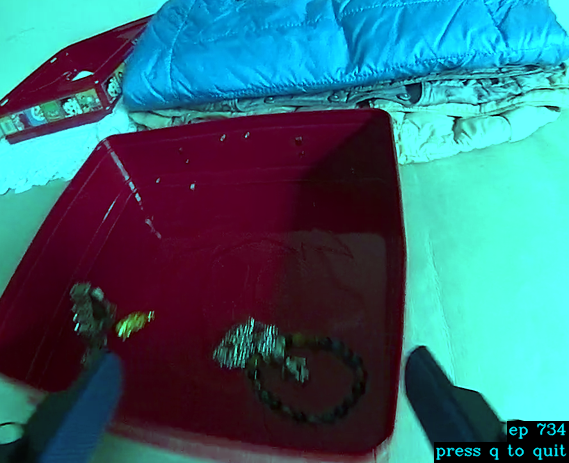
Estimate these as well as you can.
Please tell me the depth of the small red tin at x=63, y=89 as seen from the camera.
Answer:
about 43 centimetres
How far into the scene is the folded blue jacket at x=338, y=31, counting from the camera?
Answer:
about 33 centimetres
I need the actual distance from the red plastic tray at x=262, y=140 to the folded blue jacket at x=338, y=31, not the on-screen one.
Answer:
about 13 centimetres
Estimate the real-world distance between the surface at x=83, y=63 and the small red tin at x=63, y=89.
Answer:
about 27 centimetres
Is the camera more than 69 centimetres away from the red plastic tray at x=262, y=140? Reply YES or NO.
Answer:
NO
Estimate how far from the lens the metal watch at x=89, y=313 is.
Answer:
about 24 centimetres
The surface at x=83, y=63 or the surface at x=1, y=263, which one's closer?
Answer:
the surface at x=1, y=263
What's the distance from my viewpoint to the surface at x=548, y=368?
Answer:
about 18 centimetres
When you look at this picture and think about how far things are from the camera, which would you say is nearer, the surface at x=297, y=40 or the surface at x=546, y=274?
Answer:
the surface at x=546, y=274
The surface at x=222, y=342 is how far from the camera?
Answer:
about 24 centimetres
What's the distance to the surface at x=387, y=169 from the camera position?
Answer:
about 27 centimetres
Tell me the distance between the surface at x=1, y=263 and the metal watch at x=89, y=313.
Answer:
about 19 centimetres
